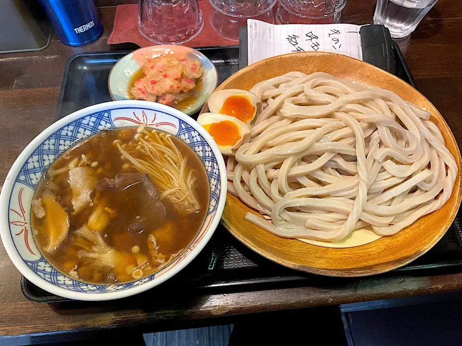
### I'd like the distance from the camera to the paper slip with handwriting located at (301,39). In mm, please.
475 mm

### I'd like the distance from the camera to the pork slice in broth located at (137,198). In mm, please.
315 mm

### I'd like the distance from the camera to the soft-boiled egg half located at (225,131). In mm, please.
383 mm

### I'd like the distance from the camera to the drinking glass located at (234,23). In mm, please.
530 mm

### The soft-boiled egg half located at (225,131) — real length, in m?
0.049 m

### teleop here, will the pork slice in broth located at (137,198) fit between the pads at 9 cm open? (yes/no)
Yes

